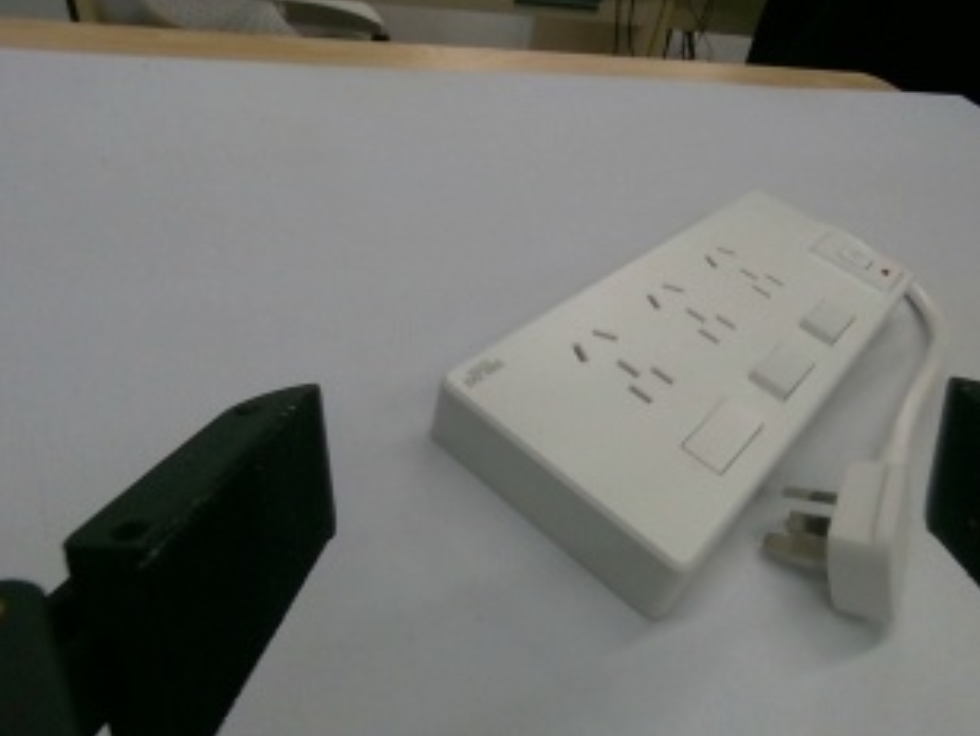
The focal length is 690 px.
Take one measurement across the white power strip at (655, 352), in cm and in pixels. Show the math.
True size: about 8.4 cm
Opposite edges: (579, 295), (784, 449)
Size in the image = sqrt((784 - 579)^2 + (449 - 295)^2) = 256 px
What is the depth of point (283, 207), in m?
0.282
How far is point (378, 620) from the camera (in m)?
0.166
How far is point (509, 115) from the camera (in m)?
0.395
